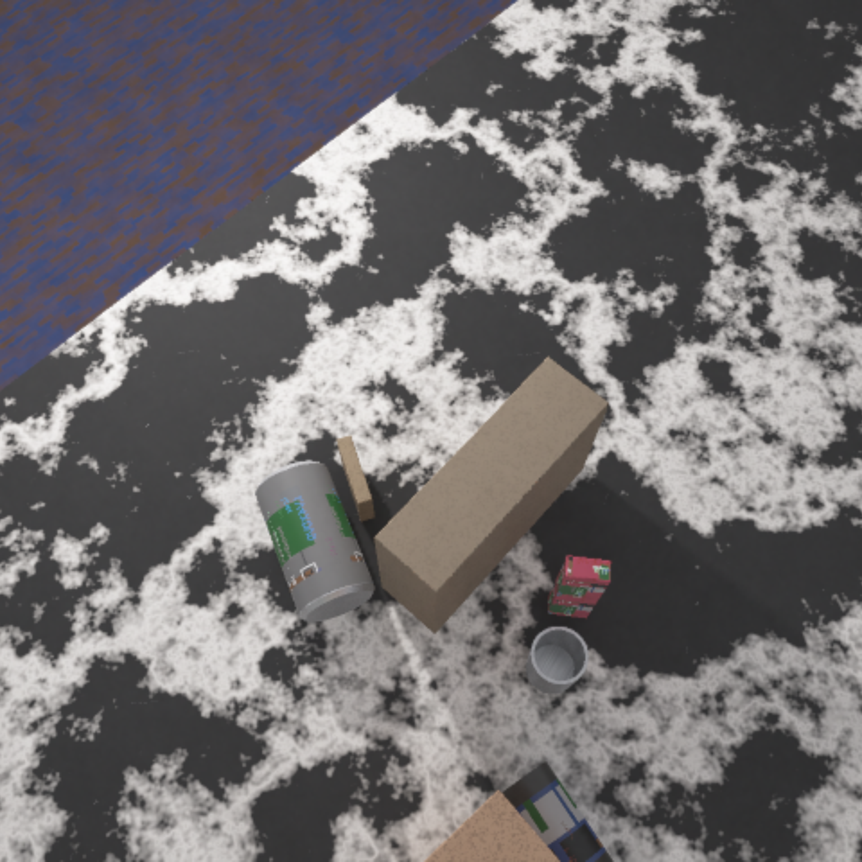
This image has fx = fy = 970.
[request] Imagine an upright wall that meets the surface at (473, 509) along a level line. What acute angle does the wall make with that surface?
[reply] 90 deg
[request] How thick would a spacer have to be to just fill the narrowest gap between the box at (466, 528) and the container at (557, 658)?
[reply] 6.8 centimeters
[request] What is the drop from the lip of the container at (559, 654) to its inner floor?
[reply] 5.2 centimeters
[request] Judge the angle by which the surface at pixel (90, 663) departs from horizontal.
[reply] 0 deg
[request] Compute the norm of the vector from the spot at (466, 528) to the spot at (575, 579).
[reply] 9.1 centimeters
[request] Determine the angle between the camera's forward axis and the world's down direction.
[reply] 24 deg
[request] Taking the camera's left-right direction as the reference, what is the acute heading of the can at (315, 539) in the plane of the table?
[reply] 67 deg
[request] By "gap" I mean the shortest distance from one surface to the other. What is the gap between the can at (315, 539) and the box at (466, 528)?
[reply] 0.7 centimeters
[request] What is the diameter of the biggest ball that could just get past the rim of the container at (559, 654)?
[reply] 4.0 centimeters
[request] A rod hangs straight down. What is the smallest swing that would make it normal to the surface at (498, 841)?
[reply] 0 deg
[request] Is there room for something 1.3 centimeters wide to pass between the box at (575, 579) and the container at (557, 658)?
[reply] Yes
